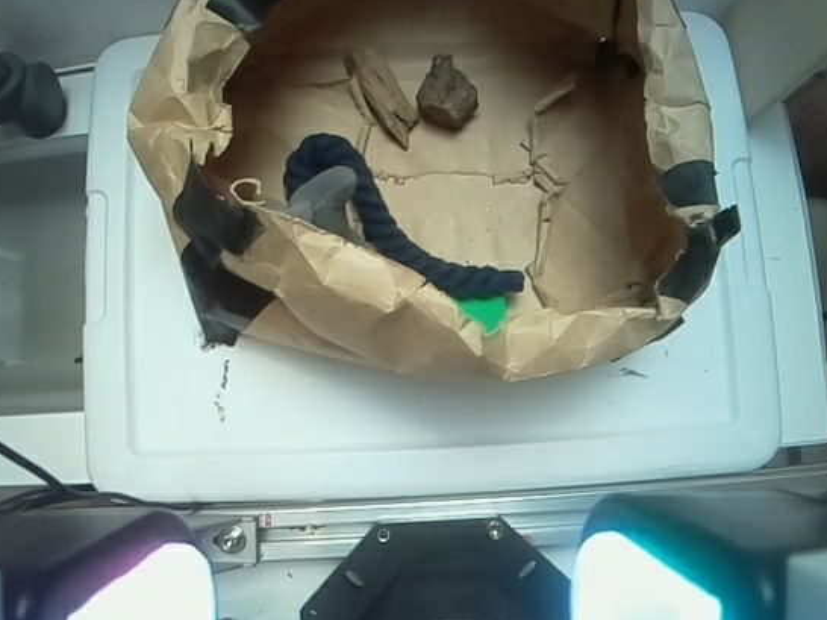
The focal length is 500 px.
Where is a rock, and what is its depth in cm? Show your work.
Location: (447, 94)
Edges: (422, 81), (477, 106)
Size in pixels = √((477 − 422)² + (106 − 81)²) = 60 px
True size ≈ 3.5 cm
Distance from the camera = focal length × true size / size in pixels = 500 × 3.5 / 60 = 29.2 cm
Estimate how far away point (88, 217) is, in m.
0.300
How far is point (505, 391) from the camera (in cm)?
28.9
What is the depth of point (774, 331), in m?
0.289
